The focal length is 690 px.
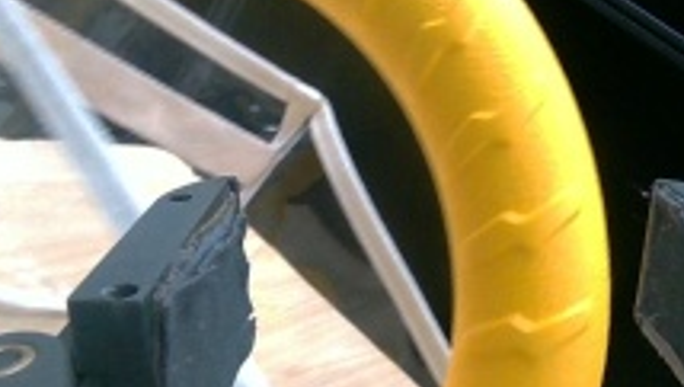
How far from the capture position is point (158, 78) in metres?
0.33

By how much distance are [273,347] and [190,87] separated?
0.23 meters

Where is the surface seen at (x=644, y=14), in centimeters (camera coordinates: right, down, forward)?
(48.9, -28.9, 109.8)

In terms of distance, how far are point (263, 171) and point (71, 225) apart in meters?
0.21

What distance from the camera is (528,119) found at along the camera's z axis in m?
0.15

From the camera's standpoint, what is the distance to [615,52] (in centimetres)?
112.2

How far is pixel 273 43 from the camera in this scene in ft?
5.00

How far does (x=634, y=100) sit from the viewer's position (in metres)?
1.11

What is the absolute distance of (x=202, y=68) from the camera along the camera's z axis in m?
0.32

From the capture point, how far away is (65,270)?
1.460 feet

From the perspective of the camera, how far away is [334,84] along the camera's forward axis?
4.788 ft

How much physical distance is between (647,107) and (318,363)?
2.724 ft

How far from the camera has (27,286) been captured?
1.361 feet

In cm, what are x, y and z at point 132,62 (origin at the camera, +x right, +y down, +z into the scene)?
(-9.2, -5.8, 32.1)

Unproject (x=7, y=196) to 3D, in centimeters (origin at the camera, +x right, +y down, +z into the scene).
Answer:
(-22.1, 0.3, 47.9)
